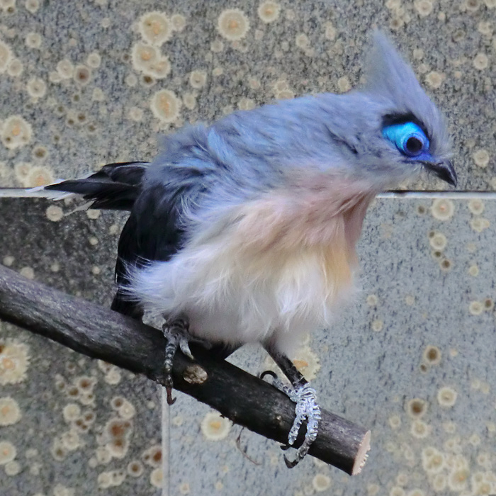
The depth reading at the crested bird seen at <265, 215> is 490 mm.
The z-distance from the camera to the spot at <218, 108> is 723 mm.
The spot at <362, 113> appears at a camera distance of 496 mm.
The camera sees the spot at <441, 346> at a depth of 733 mm.
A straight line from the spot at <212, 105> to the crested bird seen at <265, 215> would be 256 mm long.
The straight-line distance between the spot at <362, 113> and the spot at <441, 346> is 301 mm.
